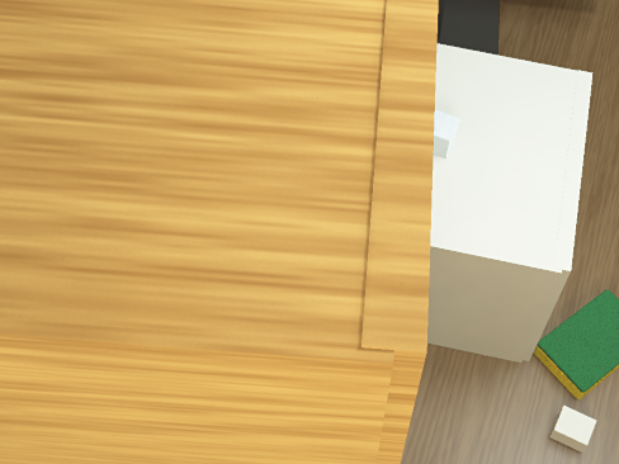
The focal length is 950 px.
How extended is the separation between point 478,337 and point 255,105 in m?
0.791

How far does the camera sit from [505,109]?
0.978 m

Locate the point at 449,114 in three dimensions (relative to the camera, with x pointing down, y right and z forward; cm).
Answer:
(-12.1, 14.5, 97.5)

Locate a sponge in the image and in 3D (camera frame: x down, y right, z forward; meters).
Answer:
(592,344), at (0.124, 0.313, 1.032)

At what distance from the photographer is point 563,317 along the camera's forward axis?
108.0 centimetres

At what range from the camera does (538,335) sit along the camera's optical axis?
0.995 metres

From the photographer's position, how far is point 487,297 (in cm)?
94.7

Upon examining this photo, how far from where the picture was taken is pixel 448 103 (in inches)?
38.69

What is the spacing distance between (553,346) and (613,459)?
0.134 meters

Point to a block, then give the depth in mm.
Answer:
[572,429], 985 mm

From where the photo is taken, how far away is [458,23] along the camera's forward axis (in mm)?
1309

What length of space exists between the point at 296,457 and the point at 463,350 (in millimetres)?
784

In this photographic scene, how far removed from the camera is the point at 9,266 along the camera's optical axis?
247mm

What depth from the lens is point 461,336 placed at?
40.63 inches

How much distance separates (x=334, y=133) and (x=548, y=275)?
657mm

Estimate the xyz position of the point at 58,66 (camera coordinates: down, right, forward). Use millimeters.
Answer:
(-48, -72, 282)
